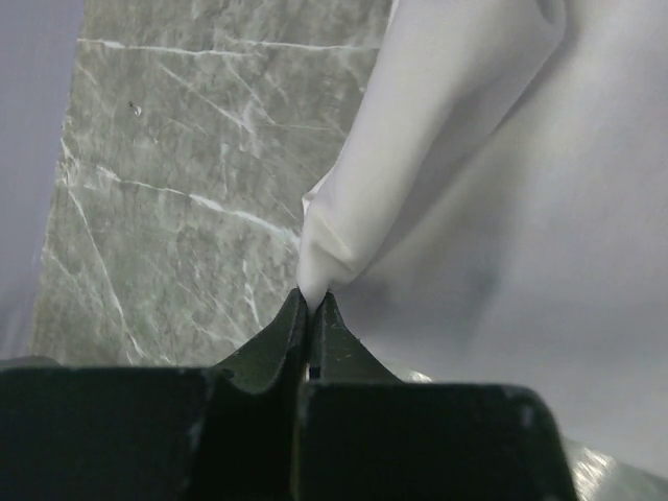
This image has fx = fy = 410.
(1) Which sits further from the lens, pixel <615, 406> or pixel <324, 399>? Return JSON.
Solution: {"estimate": "pixel <615, 406>"}
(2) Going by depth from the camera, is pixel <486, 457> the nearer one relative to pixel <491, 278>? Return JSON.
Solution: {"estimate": true}
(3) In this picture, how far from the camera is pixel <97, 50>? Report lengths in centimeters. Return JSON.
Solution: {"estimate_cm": 32.5}
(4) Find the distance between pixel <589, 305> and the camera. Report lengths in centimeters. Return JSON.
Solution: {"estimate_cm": 16.8}
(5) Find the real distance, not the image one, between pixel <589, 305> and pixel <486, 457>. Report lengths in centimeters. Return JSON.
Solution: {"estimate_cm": 16.8}
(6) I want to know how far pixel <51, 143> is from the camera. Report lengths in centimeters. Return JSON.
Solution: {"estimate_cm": 35.6}
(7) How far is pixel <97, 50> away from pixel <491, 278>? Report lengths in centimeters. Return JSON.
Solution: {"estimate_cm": 34.4}
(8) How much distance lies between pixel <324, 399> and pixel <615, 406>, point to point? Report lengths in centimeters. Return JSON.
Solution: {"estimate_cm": 19.0}
